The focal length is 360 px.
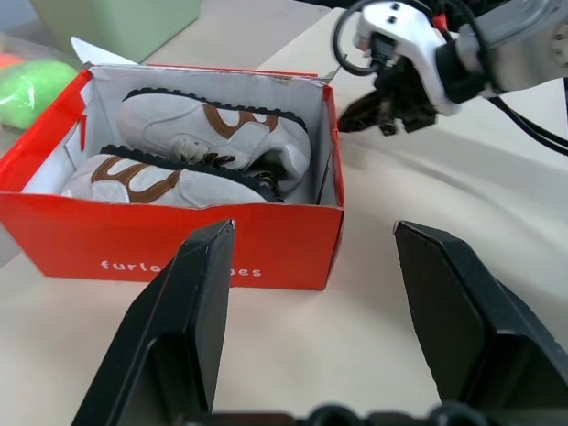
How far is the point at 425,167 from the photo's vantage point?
1.146ft

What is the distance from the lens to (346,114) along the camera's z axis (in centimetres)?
33.7

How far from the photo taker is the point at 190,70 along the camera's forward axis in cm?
27.6

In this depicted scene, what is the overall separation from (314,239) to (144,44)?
38.4cm

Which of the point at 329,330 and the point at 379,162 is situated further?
the point at 379,162

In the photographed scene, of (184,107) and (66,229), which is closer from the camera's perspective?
(66,229)

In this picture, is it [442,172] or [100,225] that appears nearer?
[100,225]

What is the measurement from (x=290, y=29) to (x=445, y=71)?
0.38 m

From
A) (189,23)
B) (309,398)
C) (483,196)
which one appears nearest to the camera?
(309,398)

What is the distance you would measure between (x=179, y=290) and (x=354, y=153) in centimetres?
31.3

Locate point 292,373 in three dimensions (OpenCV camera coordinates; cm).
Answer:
(0.5, 9.3, 20.6)

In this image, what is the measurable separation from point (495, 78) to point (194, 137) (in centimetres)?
21.6

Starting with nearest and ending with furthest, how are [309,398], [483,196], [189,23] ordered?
[309,398] < [483,196] < [189,23]

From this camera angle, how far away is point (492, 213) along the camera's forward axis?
311 mm

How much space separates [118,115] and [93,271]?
119 mm

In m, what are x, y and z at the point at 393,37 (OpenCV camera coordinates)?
(0.075, -0.122, 0.247)

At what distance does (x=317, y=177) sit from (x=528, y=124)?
216 mm

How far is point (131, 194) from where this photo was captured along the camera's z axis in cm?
22.0

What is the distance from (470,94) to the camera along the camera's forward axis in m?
0.26

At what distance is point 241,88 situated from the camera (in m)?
0.28

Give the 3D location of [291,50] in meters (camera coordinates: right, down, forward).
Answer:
(0.011, -0.233, 0.516)

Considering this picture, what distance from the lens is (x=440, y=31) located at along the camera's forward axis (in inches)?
10.52

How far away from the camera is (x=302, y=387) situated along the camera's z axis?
0.20 m
